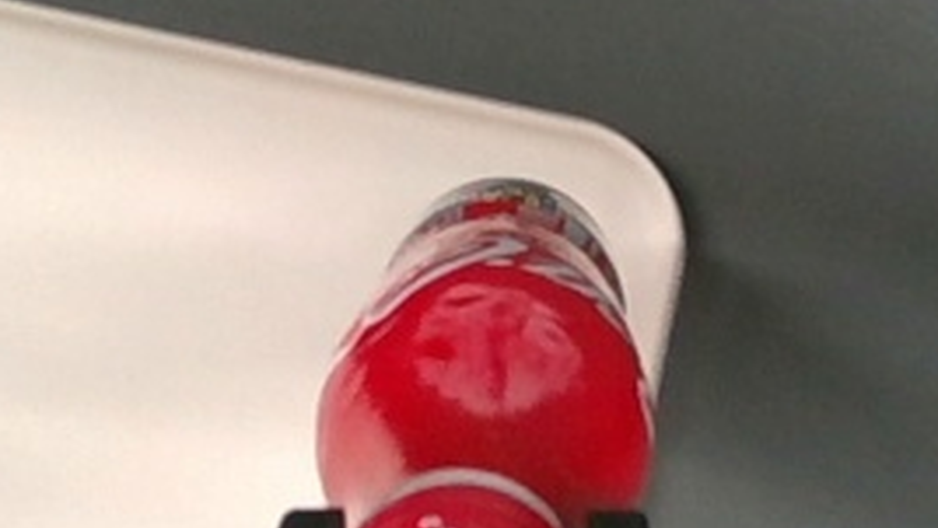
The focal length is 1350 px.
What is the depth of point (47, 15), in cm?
40.7
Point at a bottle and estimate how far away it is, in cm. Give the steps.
Position in the image: (488, 410)
Edge pixels: (327, 491), (642, 491)
Size in the image = 642 - 327 = 315 px
Physical size ≈ 4.0 cm
Distance = focal length * physical size / size in the image = 1350 * 4.0 / 315 = 17.1 cm
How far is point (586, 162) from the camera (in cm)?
39.5
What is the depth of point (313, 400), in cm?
39.5
